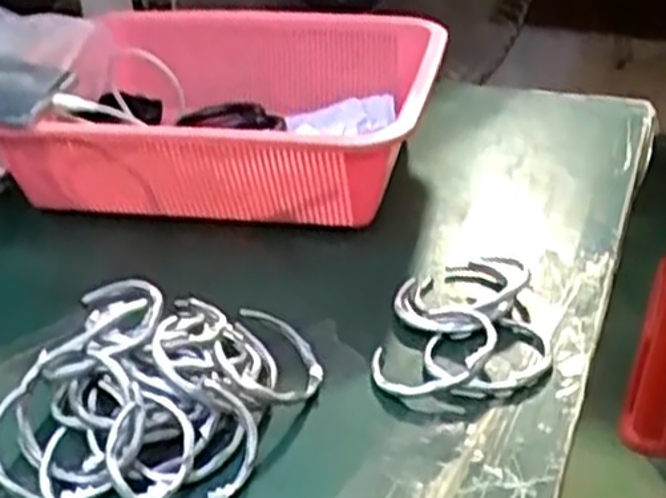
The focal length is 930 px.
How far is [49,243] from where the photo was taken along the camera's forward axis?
2.025 feet

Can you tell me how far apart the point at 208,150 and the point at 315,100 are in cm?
21.7

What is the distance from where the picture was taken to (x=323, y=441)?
44.5 centimetres

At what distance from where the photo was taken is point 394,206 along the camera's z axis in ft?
2.029

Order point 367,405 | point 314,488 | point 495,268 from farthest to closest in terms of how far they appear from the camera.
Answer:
point 495,268 > point 367,405 > point 314,488

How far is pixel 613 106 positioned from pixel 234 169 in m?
0.335

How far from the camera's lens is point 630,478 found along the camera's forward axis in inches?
55.18

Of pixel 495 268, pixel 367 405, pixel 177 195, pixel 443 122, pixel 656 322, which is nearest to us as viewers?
pixel 367 405

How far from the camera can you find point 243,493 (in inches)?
16.50

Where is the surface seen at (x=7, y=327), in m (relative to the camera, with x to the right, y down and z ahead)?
(-0.187, 0.045, 0.545)

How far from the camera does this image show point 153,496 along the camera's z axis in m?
0.412

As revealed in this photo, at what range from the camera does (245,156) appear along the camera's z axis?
1.833ft

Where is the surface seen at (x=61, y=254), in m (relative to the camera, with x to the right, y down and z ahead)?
(-0.173, 0.003, 0.604)

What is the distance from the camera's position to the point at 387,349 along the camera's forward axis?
50.2cm

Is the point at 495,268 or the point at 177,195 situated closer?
the point at 495,268

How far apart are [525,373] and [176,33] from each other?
0.428 m

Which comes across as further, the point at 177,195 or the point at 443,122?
the point at 443,122

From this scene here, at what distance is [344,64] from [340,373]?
0.315m

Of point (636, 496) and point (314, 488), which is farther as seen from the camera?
point (636, 496)

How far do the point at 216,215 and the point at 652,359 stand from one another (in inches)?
36.94

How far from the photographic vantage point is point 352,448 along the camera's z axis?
440 millimetres

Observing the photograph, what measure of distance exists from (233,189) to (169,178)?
0.134 feet

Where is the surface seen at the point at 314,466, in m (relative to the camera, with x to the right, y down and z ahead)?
(-0.009, 0.101, 0.434)
